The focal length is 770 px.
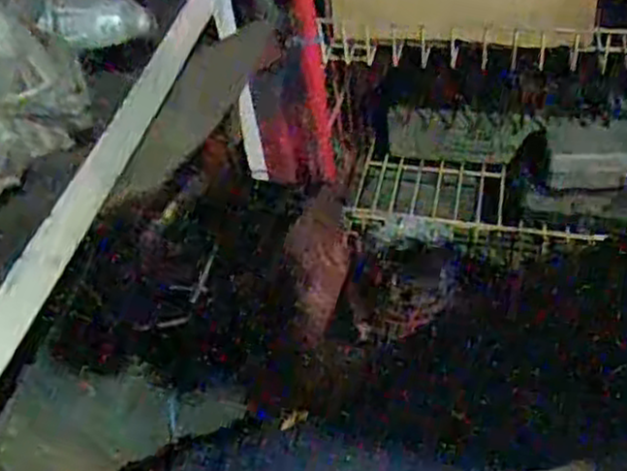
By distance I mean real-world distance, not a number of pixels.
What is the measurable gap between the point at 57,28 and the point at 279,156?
0.381m

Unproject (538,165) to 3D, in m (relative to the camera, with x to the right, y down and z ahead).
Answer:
(0.297, -0.093, 0.986)

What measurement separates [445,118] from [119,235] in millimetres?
489

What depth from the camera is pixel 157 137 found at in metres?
0.585

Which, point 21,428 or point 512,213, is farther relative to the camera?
point 512,213

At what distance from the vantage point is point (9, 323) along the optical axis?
1.498ft

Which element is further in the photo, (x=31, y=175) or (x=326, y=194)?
(x=326, y=194)

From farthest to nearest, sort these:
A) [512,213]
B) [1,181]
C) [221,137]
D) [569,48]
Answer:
[512,213], [569,48], [221,137], [1,181]

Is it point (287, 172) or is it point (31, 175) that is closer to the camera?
point (31, 175)

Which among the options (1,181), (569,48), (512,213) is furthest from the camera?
(512,213)

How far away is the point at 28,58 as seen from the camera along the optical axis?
0.469 metres

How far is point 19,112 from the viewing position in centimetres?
47.6

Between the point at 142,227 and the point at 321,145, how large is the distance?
35.0cm

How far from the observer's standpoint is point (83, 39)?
56.5 centimetres

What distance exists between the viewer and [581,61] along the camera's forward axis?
0.792m

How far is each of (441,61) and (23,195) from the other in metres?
0.492

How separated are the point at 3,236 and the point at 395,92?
510mm

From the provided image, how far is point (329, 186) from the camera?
0.946m

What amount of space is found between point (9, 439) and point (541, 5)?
0.616 metres

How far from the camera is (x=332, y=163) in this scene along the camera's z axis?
0.928 metres

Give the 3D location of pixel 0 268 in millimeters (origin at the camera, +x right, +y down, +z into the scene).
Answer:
(-185, 19, 478)

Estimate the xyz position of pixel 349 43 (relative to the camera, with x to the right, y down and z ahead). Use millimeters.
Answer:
(37, -200, 782)

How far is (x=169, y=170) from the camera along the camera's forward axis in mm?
590
